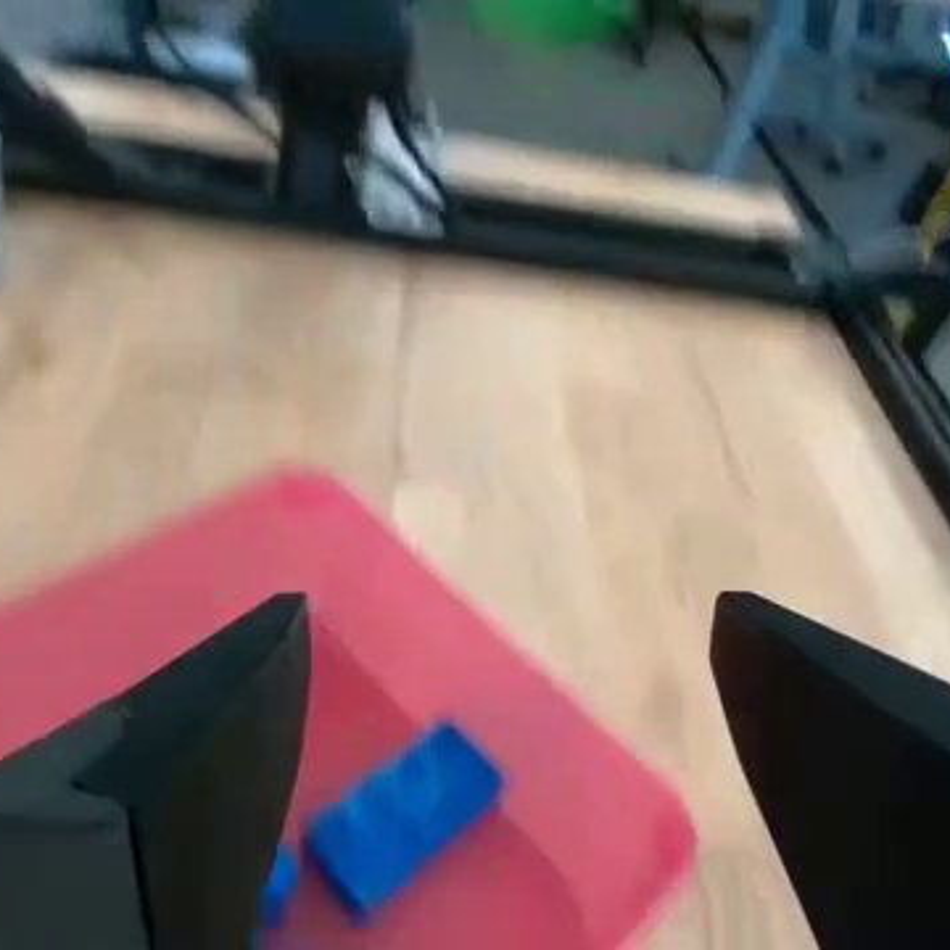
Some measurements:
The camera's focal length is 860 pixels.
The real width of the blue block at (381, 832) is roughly 32mm.
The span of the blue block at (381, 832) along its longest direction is 63mm.
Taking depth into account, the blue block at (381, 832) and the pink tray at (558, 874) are 65mm apart.
